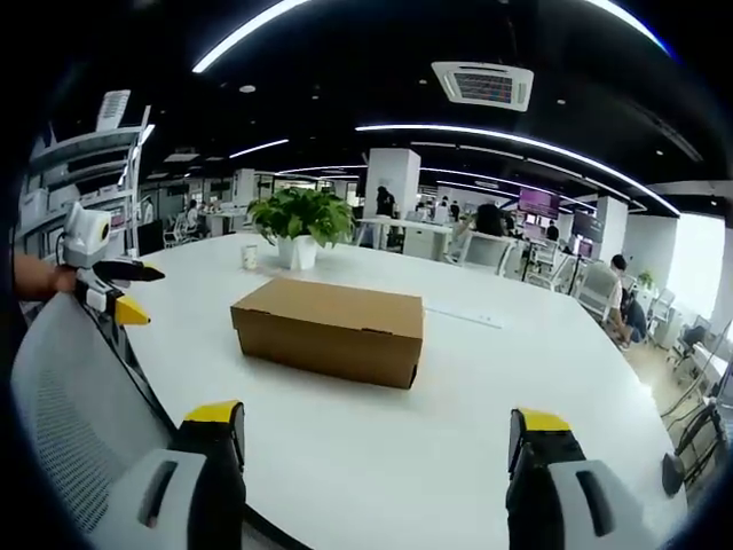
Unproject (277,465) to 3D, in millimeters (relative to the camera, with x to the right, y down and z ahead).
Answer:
(-105, 180, 195)

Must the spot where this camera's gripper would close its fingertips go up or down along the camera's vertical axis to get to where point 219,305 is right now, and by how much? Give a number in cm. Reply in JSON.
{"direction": "up", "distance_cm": 3.2}

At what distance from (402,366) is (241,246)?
1.24 meters

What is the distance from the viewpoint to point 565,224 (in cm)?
448.3

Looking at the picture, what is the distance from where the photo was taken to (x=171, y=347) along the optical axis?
331 mm

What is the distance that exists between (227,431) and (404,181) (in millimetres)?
5652

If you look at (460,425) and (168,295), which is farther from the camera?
(168,295)

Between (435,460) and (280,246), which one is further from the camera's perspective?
(280,246)

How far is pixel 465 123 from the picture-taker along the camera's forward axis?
3.12 metres

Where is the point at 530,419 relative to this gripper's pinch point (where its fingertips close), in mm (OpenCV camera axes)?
(61, 2, -43)

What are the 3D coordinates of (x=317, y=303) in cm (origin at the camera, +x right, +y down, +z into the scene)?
(-9.2, 1.1, 37.3)

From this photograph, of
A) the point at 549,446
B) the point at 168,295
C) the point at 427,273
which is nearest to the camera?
the point at 549,446

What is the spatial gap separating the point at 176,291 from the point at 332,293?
56.0cm

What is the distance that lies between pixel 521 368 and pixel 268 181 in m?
6.60

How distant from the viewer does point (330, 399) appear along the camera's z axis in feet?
1.00

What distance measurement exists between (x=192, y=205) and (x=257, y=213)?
5.45 metres

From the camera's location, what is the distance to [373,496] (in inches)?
6.97

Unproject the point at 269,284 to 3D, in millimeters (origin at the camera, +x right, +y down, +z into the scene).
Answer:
(-202, -22, 428)

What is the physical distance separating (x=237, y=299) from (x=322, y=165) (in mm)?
5985

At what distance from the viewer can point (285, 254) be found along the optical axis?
2.719 ft

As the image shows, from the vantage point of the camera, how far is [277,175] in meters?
5.39

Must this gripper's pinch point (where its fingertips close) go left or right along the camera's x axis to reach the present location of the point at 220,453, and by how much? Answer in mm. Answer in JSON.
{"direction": "left", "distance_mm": 64}

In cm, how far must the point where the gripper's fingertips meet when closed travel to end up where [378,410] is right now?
19.3

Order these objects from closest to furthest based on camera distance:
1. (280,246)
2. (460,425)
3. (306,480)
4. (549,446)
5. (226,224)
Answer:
1. (549,446)
2. (306,480)
3. (460,425)
4. (280,246)
5. (226,224)

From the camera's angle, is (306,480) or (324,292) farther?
(324,292)

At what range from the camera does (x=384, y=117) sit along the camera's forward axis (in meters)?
3.37

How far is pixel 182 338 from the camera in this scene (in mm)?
367
